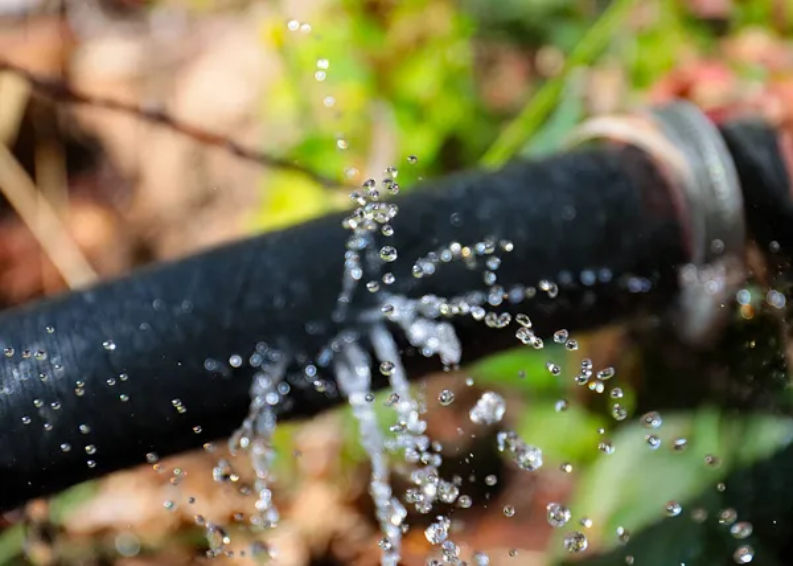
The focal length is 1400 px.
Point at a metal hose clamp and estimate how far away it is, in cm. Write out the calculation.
Position in the image: (697, 204)
Edge pixels: (660, 109), (723, 320)
Apparent size = sqrt((723 - 660)**2 + (320 - 109)**2) = 220 px
Physical size ~ 2.7 cm
Distance from the camera = focal length * physical size / apparent size = 1400 * 2.7 / 220 = 17.2 cm
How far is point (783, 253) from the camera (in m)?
0.174
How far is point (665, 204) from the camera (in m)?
0.171
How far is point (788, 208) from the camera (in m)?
0.171
